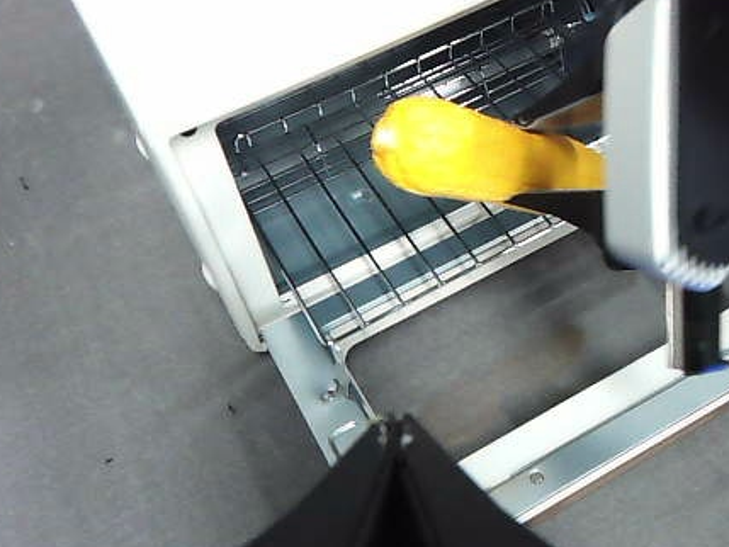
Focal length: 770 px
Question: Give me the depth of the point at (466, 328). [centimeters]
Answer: 46.6 cm.

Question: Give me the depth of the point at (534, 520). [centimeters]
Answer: 38.4 cm.

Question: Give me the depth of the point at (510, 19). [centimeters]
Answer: 52.3 cm.

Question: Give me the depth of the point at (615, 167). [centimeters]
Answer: 20.1 cm.

